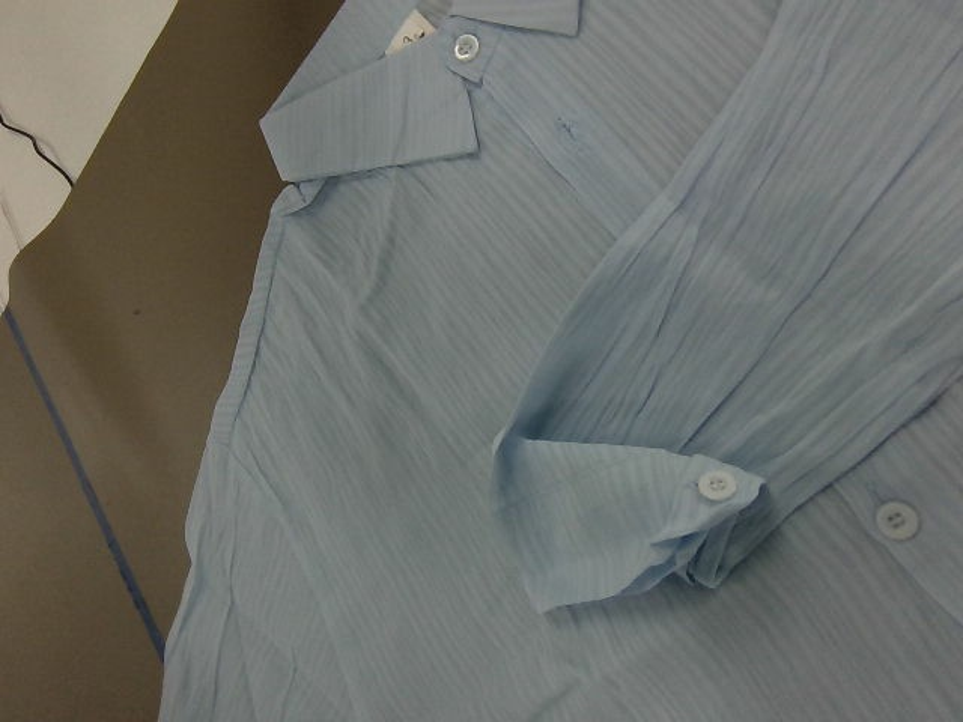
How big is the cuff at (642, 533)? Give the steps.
True size ≈ 9.3 cm
Endpoints: (500, 521), (724, 541)
Size in the image = √((724 − 500)² + (541 − 521)²) = 225 px
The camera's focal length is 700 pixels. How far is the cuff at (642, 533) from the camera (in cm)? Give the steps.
Distance from the camera = focal length × true size / size in the image = 700 × 9.3 / 225 = 28.9 cm
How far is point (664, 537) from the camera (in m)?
0.234
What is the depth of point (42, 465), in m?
0.508
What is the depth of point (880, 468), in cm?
23.4
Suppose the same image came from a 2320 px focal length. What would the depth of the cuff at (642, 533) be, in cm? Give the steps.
Distance from the camera = focal length × true size / size in the image = 2320 × 9.3 / 225 = 95.9 cm
